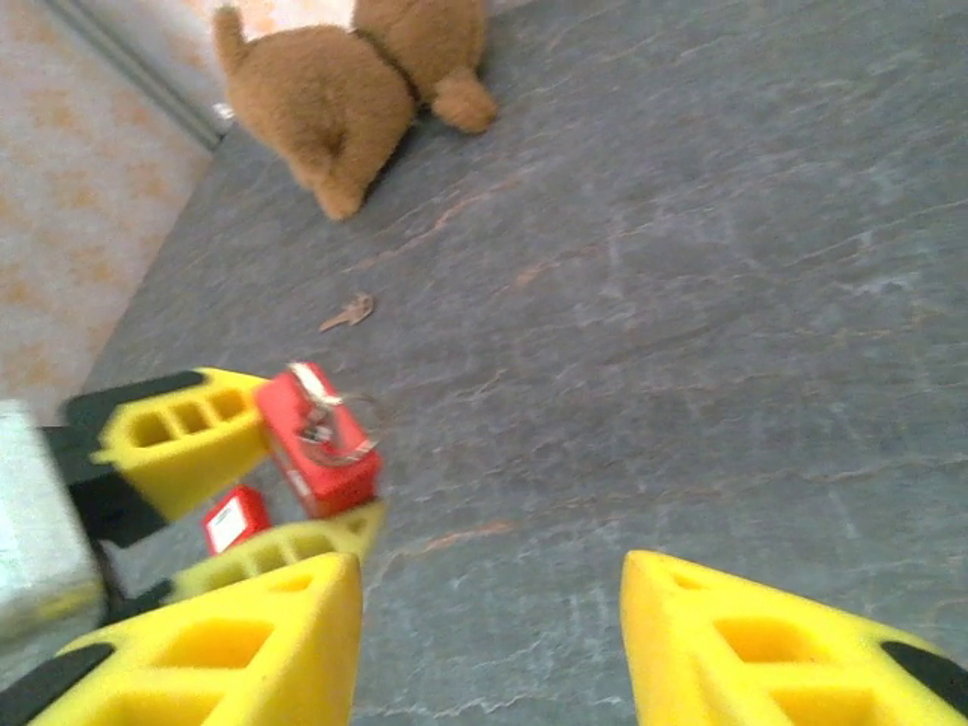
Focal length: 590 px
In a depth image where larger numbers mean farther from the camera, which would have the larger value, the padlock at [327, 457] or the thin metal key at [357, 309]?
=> The thin metal key
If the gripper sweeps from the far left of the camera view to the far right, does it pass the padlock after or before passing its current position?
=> Before
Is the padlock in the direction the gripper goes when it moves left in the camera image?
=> Yes
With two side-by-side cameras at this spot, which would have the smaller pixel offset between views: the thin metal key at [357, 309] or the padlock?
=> The thin metal key
